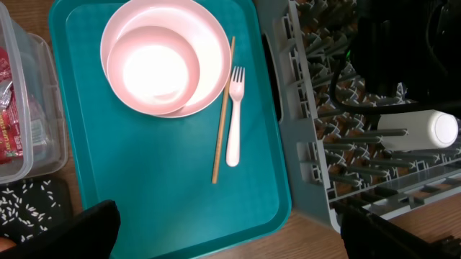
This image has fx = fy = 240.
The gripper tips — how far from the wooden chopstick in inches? 13.4 inches.
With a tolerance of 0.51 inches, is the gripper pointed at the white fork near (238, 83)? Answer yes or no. No.
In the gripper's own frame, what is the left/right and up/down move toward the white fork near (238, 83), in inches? Right by 0.4 inches, then down by 1.1 inches.
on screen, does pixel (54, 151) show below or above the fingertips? Above.
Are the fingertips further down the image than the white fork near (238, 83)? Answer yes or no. Yes.
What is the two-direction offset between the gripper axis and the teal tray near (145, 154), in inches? Left by 5.0 inches, then down by 4.4 inches.
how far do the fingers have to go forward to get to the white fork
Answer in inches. 12.0 inches.
